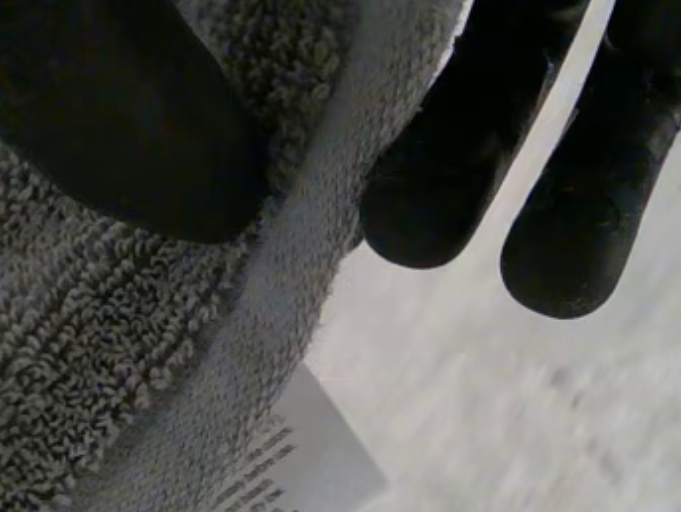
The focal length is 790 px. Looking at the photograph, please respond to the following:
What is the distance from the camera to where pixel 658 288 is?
2.313 ft

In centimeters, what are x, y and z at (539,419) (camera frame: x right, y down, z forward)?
(16.0, 13.2, 62.8)

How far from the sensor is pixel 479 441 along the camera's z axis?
60.9 centimetres

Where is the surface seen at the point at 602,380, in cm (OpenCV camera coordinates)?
(21.9, 10.4, 65.6)

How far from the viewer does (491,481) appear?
59.7cm

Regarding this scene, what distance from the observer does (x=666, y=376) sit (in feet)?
2.202

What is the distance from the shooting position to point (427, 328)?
63.9 cm

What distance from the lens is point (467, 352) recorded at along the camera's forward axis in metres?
0.638

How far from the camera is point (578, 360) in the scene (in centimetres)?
65.9

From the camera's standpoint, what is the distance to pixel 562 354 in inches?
25.92

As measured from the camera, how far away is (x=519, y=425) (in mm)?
622
